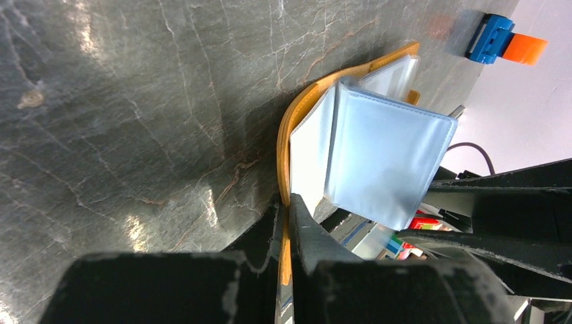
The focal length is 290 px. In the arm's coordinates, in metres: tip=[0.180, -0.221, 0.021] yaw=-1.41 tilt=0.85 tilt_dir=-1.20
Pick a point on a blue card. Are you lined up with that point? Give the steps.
Blue card: pixel (391, 162)
Going straight down, the gripper lands at: (262, 183)
Gap right in the picture ≈ 0.054 m
Gap up in the picture ≈ 0.006 m
Picture right, in the arm's axes = (cos(yaw), sin(yaw)) = (cos(-1.41), sin(-1.41)) = (0.160, -0.987)
Picture up, in the arm's axes = (-sin(yaw), cos(yaw)) = (0.987, 0.160)
Move = gap right × picture right + gap up × picture up = 0.054 × (0.160, -0.987) + 0.006 × (0.987, 0.160) = (0.015, -0.052) m
Goal = tip + move = (0.180, -0.221) + (0.015, -0.052) = (0.195, -0.273) m
Distance to move = √(0.015² + (-0.052)²) = 0.054 m
Lined up (within 0.02 m)? 0.054 ≥ 0.02, so no
